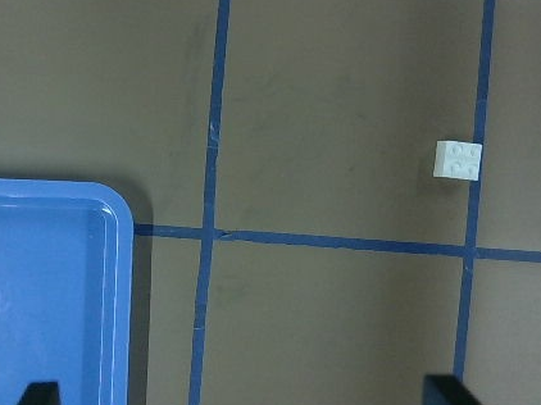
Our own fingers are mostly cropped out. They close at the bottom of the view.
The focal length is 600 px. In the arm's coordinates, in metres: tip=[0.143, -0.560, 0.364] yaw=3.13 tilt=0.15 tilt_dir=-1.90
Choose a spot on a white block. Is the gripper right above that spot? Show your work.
White block: pixel (457, 158)
Spot straight below the gripper: (189, 257)
Error right in the image: about 0.236 m
Error up in the image: about 0.083 m
Image right, in the arm's axes = (cos(yaw), sin(yaw)) = (cos(3.13), sin(3.13)) = (-1.000, 0.012)
Image up, in the arm's axes = (-sin(yaw), cos(yaw)) = (-0.012, -1.000)
Move = error right * image right + error up * image up = 0.236 * (-1.000, 0.012) + 0.083 * (-0.012, -1.000) = (-0.237, -0.080) m
New position = tip + move = (0.143, -0.560) + (-0.237, -0.080) = (-0.094, -0.640) m
Distance to move = sqrt((-0.237)^2 + (-0.080)^2) = 0.250 m
Lined up (within 0.02 m)? 0.250 >= 0.02, so no
